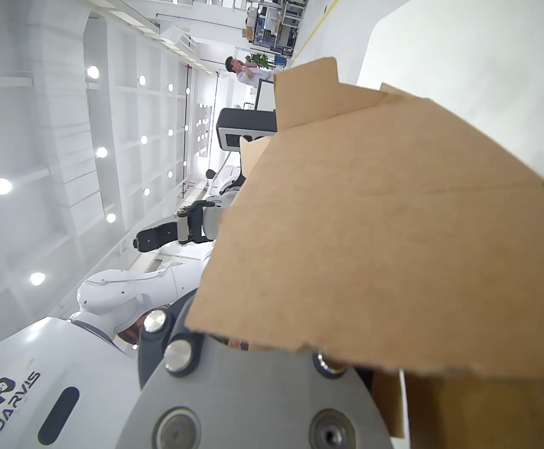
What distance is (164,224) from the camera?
0.183 m

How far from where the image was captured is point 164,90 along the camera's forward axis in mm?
5737

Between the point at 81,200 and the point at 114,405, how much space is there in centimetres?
514.3

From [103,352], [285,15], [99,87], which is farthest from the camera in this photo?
[285,15]

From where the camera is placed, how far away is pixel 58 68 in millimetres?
3115

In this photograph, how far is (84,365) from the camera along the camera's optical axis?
281 mm

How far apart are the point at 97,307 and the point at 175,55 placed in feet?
25.225

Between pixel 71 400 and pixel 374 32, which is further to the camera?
pixel 374 32

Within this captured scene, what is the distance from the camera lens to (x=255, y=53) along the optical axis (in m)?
6.015

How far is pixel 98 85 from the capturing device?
3.868 meters

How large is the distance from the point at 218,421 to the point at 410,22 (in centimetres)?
52.6

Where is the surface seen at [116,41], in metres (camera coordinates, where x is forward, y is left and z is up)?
(3.898, 3.066, 3.613)

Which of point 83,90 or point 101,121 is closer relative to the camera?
point 83,90

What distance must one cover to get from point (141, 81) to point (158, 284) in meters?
6.285

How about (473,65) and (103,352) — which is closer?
(473,65)

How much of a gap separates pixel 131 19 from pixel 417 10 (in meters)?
5.759

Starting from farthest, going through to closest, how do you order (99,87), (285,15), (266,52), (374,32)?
(266,52), (285,15), (99,87), (374,32)

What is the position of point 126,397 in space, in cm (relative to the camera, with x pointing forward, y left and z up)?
(28.3, 20.9, -27.9)

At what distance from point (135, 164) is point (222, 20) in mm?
4655

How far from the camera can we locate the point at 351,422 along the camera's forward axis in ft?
0.145

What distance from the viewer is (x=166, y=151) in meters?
6.231

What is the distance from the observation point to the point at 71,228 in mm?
3764

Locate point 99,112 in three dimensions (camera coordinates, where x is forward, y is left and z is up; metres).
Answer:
(4.048, 3.449, 2.146)
